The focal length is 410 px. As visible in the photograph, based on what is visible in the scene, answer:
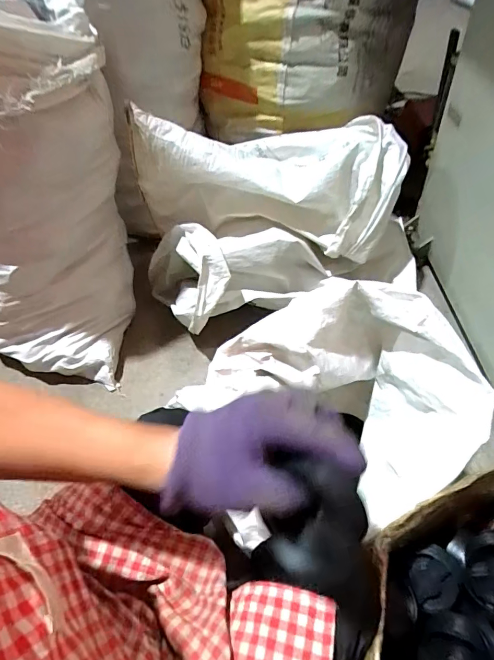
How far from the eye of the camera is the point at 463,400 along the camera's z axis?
20.67 inches

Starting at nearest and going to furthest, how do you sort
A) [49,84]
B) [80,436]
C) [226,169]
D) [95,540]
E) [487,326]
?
[80,436] < [95,540] < [49,84] < [226,169] < [487,326]

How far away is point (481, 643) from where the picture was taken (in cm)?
44.8

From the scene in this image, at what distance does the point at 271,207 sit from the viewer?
965 millimetres

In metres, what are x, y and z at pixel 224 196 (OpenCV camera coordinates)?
(-0.053, -0.312, 0.968)

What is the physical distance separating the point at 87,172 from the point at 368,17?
0.697m

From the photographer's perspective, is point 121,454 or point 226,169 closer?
point 121,454

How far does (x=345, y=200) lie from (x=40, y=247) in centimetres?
65.9

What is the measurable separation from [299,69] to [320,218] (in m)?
0.369

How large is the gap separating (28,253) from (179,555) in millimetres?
652

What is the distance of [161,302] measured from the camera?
1.163 m

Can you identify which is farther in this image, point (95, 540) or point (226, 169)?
point (226, 169)

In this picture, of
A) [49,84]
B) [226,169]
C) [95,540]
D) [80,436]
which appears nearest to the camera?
[80,436]

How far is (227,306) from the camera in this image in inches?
37.48

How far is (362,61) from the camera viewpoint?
991mm

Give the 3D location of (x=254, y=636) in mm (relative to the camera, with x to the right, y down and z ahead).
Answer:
(6, 255, 343)

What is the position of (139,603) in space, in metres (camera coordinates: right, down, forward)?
(-0.101, 0.258, 0.389)

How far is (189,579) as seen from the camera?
0.410 m

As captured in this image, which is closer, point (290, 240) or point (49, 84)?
point (49, 84)

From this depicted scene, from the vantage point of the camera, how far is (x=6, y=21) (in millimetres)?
594

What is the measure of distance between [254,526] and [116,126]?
88.1 centimetres

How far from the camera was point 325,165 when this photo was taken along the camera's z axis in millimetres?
924

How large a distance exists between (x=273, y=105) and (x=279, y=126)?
58 mm
